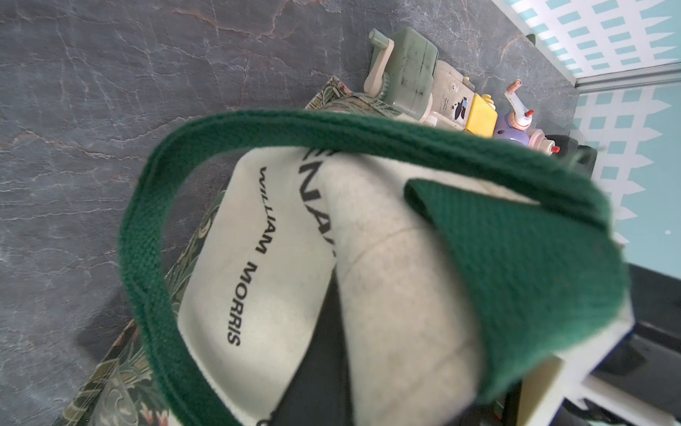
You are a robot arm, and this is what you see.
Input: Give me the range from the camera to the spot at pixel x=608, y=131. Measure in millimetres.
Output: About 699 millimetres
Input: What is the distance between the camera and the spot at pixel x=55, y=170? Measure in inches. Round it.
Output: About 8 inches
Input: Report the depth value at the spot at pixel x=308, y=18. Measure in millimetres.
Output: About 306 millimetres
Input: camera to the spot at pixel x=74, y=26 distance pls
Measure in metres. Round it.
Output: About 0.20 metres
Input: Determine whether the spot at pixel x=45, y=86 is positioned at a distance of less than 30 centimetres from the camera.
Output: Yes
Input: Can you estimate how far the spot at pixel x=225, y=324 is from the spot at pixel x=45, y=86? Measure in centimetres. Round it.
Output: About 22 centimetres
